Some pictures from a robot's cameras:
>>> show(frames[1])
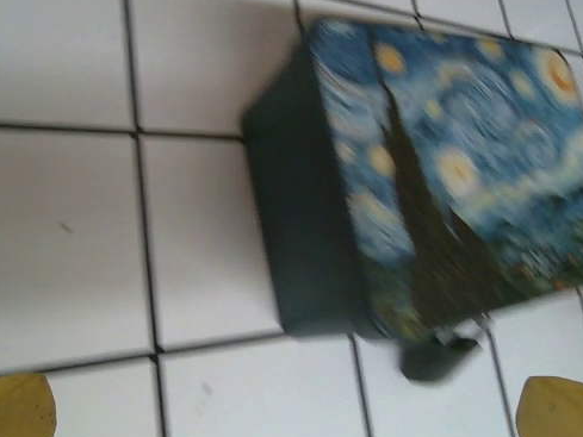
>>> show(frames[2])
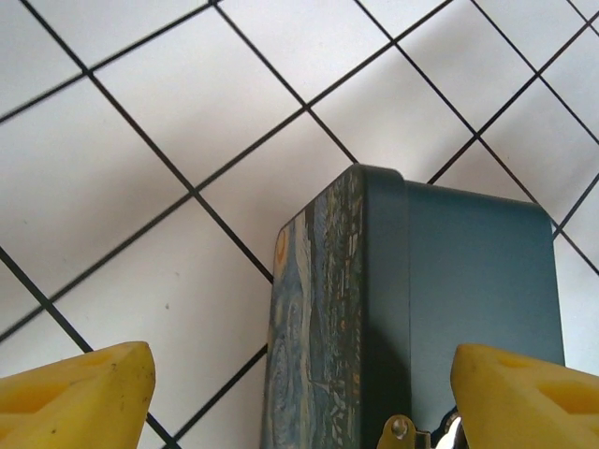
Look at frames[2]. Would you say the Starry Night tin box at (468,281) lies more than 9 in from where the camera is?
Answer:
Nope.
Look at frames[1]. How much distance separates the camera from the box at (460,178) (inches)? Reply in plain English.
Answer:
About 7.8 in from the camera.
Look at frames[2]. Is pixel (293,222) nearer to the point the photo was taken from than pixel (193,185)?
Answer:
Yep.
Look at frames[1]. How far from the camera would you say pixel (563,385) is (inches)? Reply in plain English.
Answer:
It's 3.3 in away.
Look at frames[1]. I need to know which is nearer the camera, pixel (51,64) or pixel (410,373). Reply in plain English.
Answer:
Pixel (51,64) is in front.
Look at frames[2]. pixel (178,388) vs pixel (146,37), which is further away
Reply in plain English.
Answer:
Pixel (146,37) is further.
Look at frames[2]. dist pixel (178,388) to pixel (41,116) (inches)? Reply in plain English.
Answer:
About 6.9 in apart.
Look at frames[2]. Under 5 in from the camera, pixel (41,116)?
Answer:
Nope.
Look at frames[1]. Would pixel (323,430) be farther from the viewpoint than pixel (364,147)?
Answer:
Yep.
